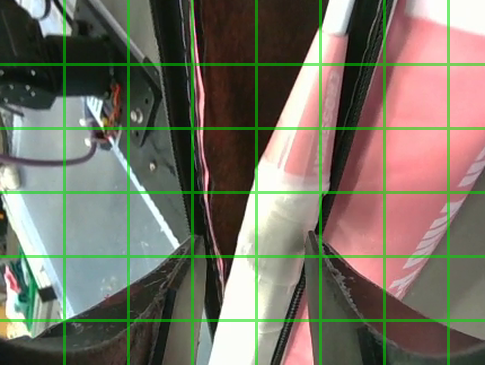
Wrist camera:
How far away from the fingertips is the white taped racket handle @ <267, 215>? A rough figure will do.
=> 1 centimeter.
